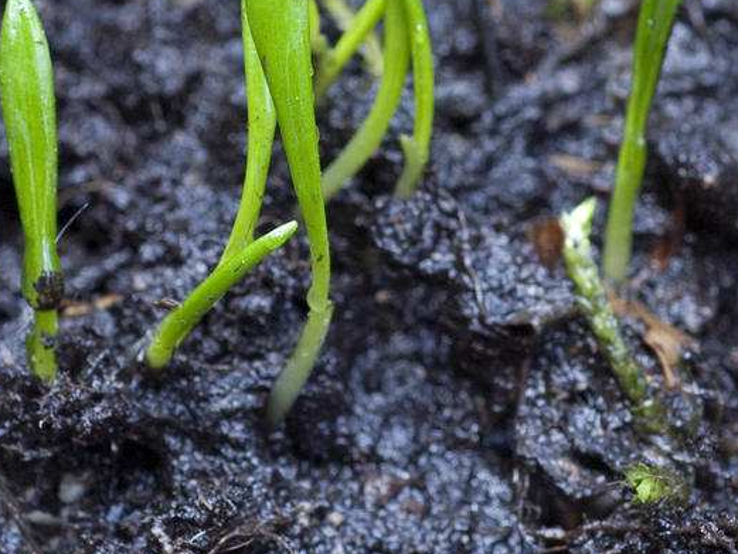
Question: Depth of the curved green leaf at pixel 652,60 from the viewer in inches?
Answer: 5.1 inches

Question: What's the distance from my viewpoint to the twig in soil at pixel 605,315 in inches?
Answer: 5.2 inches

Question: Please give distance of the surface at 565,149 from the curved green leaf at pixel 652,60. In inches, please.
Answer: 0.8 inches

